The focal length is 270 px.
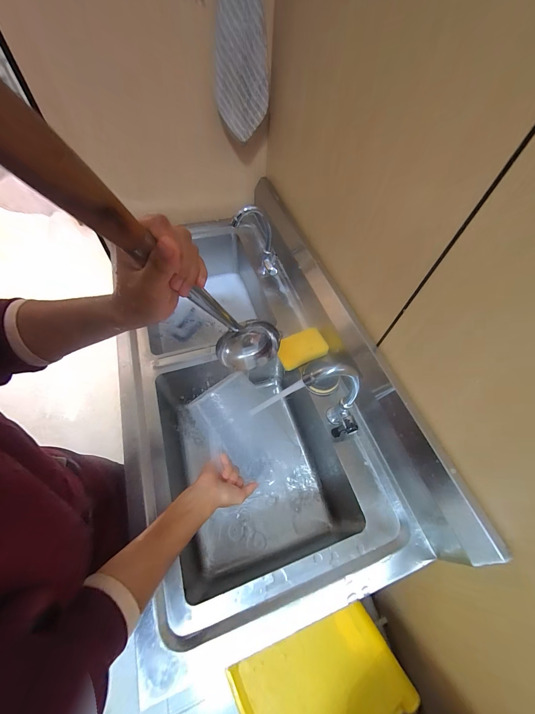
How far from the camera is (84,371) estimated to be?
4.381 ft

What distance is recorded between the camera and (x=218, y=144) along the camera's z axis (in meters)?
0.718

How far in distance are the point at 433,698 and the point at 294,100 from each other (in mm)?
1562

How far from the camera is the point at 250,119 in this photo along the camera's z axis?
0.651 m

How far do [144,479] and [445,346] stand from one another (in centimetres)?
55.0

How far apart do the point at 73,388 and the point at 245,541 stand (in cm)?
118.1

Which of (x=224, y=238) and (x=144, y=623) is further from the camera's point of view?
(x=224, y=238)

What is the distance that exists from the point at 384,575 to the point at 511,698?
10.68 inches

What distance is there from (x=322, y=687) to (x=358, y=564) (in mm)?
377

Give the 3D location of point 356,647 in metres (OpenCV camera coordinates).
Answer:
(0.194, 0.634, 0.587)

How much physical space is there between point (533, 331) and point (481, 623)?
47.3 centimetres

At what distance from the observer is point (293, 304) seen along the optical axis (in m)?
0.720

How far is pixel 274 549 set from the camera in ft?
1.914

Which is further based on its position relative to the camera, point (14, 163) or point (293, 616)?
point (293, 616)

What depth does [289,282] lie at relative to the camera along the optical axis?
29.70 inches

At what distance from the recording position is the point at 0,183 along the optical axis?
78.9 centimetres

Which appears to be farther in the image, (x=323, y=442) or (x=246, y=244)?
(x=246, y=244)

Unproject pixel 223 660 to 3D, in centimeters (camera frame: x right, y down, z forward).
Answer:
(-5.9, 40.5, 35.8)

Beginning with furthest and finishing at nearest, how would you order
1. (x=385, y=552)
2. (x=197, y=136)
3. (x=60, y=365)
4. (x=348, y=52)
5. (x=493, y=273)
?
(x=60, y=365) > (x=197, y=136) > (x=348, y=52) > (x=385, y=552) > (x=493, y=273)

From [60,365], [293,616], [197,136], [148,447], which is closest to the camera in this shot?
[293,616]

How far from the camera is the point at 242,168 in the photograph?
76.5cm

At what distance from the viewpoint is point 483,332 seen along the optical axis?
0.393m

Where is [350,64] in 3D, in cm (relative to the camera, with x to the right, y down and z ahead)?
(18.5, -64.8, 60.2)
